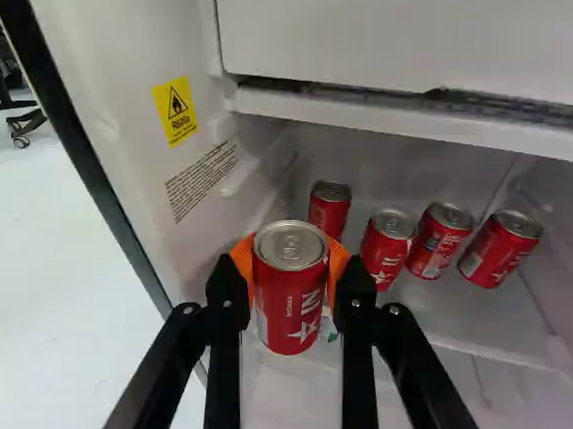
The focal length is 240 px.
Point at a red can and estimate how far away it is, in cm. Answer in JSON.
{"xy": [508, 236], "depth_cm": 28.2}
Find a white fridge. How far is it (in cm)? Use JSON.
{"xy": [418, 82], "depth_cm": 13.3}
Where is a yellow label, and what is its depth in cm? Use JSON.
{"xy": [171, 96], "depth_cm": 13.1}
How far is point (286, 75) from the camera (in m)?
0.15
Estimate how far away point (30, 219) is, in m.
0.96
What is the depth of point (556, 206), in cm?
31.2
